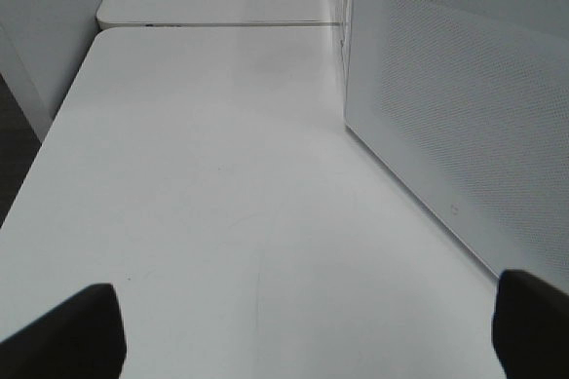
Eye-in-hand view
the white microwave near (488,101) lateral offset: 13.0 cm to the right
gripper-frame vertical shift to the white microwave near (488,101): 2.4 cm up
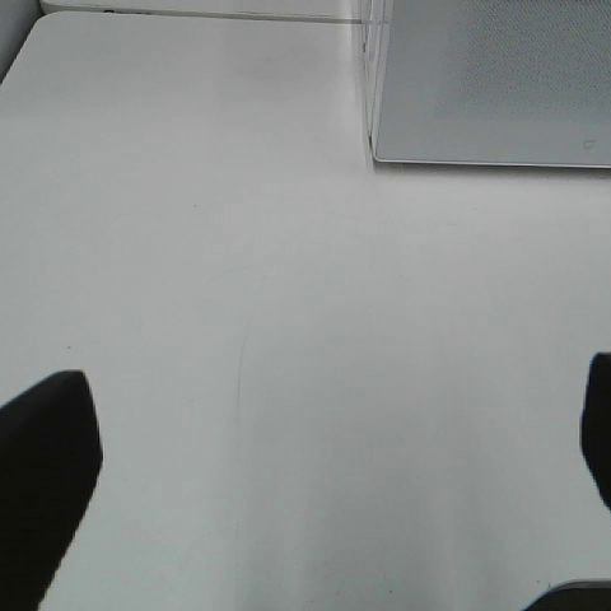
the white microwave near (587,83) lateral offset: 18.6 cm to the right
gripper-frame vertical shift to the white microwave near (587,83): 4.1 cm up
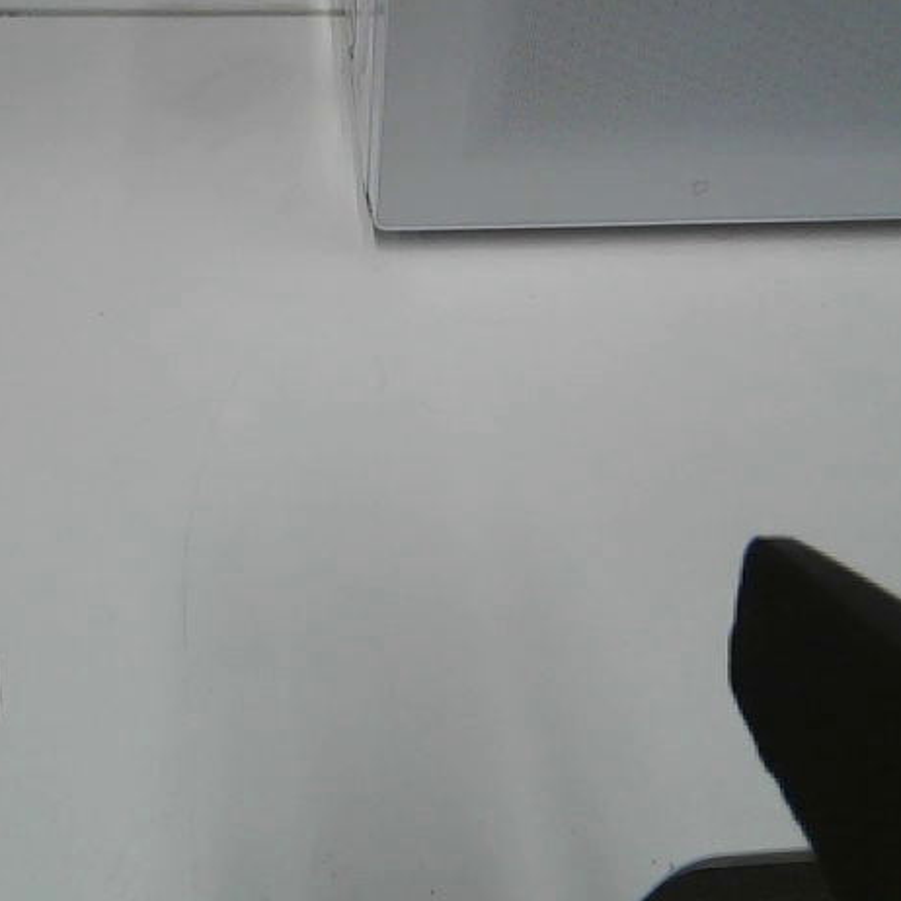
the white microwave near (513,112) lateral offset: 7.7 cm to the right
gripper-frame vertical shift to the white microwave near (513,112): 4.7 cm up
